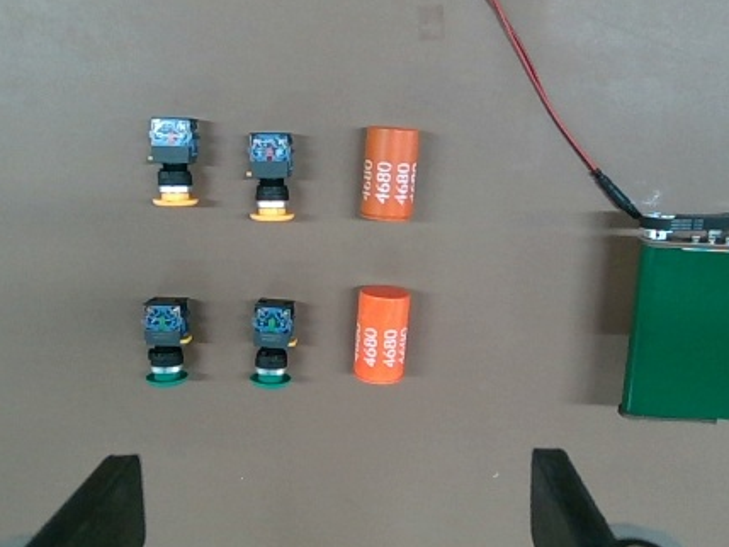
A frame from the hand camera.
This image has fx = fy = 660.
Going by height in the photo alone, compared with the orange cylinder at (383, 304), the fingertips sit lower.
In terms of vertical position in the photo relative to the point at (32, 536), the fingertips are further up.
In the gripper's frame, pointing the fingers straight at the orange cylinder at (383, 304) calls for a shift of 1.0 cm right and 5.0 cm down.
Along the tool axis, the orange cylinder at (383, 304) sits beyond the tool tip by 41.2 cm.
